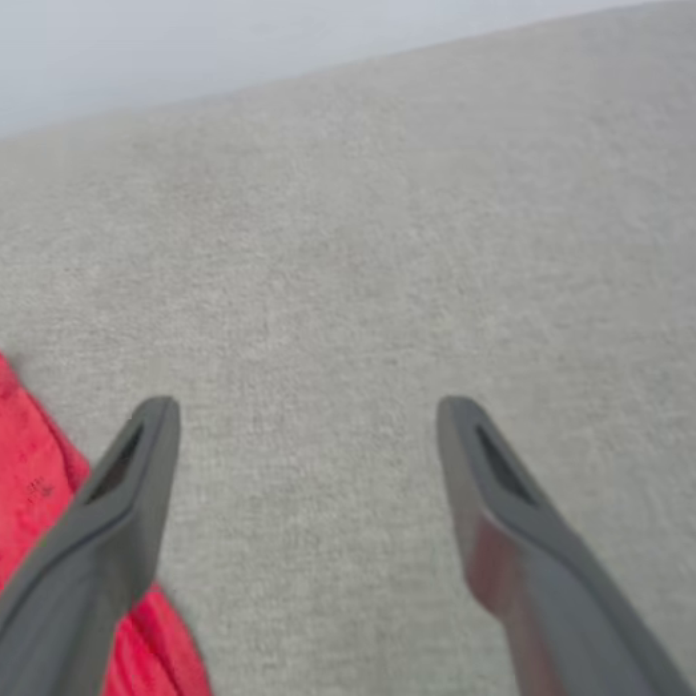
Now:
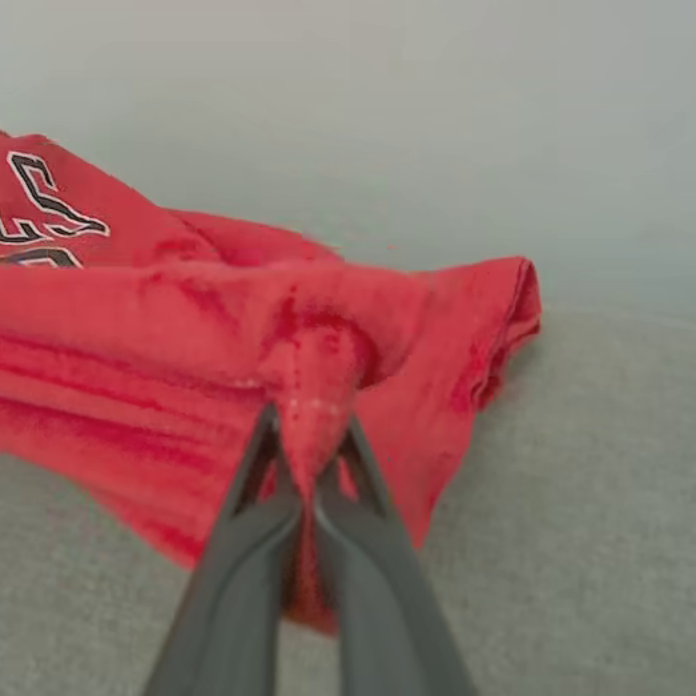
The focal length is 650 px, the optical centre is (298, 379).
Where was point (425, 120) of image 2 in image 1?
[161, 11]
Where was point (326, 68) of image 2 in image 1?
out of view
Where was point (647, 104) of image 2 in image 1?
out of view
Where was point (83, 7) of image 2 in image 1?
out of view
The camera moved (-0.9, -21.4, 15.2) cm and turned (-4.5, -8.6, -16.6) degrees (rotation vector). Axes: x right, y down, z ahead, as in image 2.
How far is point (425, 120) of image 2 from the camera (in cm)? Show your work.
Match in image 1: (161, 11)
Lens distortion: small
Corrected for the turn = (161, 11) rotated by (4.5, 8.6, 16.6) degrees = (377, -67)
Parallax in y = -67 − 120 = -187 px
Pixels from centre = -67 − 379 = -446 px
Depth = (focal length × move down − pixels from centre × move ahead) / parallax = (650 × (-21.4) − (-446) × 15.2) / (-187) = (-13910 − (-6779.2)) / (-187) = -7130.8 / (-187) = 38.1 cm
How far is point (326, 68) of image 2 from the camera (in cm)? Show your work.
Match in image 1: out of view, so can't triangulate
Depth ≈ 37.0 cm
